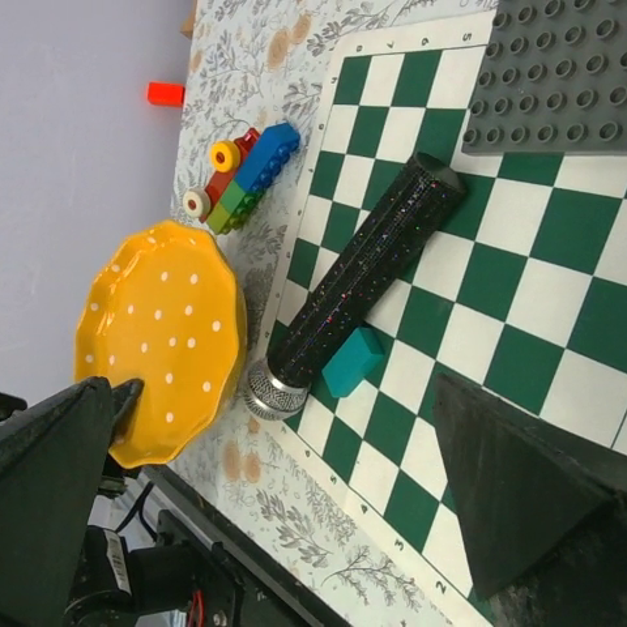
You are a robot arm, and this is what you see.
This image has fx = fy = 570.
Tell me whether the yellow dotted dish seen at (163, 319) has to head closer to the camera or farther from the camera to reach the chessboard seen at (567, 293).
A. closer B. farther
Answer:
A. closer
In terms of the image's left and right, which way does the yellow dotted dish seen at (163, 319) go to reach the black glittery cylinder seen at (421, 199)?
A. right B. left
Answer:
A. right
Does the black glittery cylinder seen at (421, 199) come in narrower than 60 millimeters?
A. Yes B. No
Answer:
A. Yes
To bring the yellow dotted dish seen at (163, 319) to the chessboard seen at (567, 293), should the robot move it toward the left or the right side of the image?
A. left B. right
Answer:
B. right
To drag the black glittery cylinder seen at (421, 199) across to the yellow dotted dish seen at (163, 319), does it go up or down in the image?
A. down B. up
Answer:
A. down
